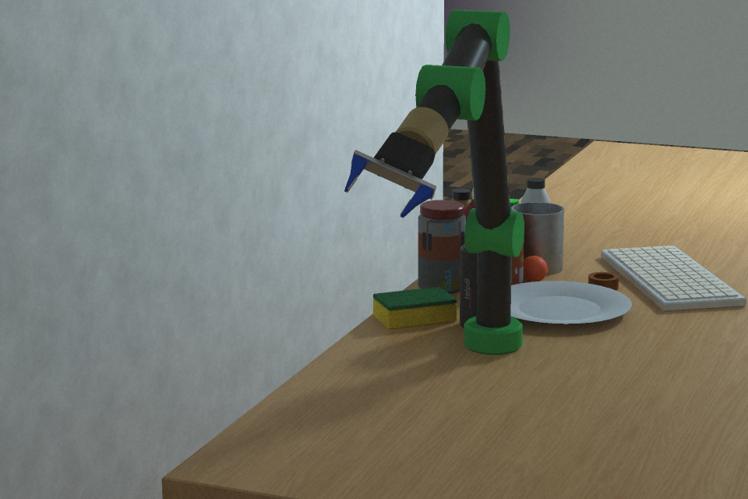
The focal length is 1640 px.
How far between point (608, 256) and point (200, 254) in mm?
670

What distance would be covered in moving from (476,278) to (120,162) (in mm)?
554

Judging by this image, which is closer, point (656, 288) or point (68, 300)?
point (68, 300)

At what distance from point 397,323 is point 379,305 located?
0.04 metres

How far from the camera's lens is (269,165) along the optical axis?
2910 mm

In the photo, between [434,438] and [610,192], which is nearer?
[434,438]

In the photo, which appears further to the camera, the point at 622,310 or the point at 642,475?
the point at 622,310

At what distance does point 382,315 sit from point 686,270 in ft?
1.73

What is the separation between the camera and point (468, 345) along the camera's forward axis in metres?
2.28

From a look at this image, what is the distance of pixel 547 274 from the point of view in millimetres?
2635

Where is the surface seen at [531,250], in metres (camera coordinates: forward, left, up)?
(2.625, -0.251, -0.002)

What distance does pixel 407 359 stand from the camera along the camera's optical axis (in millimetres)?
2250

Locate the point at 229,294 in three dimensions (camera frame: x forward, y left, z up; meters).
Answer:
(2.809, 0.247, -0.077)

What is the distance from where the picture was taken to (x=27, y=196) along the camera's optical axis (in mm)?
2201

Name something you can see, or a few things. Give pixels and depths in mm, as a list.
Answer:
- mug (543,232): 2615 mm

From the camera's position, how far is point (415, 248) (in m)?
3.68

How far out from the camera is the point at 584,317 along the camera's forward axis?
2412mm

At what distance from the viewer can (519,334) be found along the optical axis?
227.6cm
